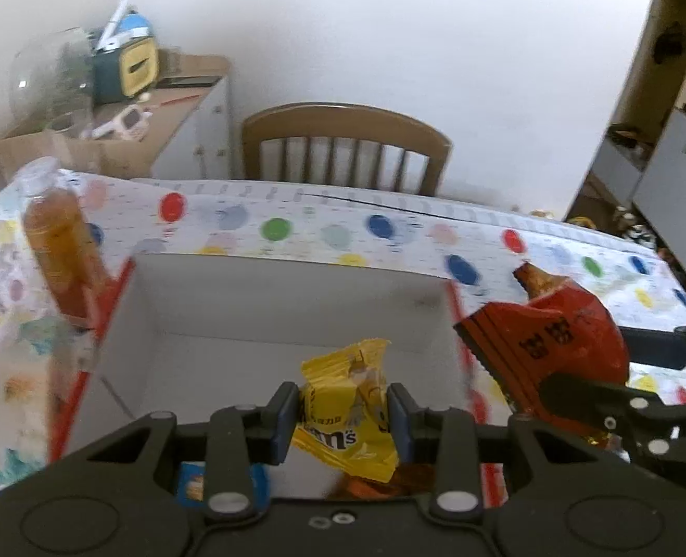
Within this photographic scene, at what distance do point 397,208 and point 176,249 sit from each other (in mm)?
313

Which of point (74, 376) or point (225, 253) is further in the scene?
point (225, 253)

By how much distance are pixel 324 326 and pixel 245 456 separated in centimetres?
28.1

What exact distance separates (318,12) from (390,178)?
524mm

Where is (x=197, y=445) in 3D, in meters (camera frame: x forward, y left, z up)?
(0.089, 0.038, -0.043)

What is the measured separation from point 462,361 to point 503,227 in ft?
1.233

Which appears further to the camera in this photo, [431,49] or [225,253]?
[431,49]

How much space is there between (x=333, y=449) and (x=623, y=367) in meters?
0.128

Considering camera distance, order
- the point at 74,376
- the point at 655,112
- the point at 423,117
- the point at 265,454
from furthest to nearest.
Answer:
the point at 655,112 > the point at 423,117 > the point at 74,376 > the point at 265,454

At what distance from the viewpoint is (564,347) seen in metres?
0.136

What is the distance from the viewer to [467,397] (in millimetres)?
252

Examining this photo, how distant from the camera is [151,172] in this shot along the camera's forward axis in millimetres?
571

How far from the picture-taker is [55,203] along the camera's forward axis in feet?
0.885

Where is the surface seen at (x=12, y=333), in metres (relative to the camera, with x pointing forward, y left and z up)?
(0.241, 0.285, -0.042)

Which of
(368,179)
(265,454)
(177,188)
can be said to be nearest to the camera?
(265,454)

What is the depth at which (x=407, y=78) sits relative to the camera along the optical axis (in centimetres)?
102.4

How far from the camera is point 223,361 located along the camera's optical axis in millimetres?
352

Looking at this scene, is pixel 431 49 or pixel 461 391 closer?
pixel 461 391

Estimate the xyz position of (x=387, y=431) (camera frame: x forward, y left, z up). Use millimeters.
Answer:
(135, -16, -56)

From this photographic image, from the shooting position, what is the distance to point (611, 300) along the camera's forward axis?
49.4cm

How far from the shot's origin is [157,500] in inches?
2.13

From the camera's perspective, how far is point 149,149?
58.8 cm

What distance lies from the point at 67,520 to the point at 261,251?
43.7 centimetres
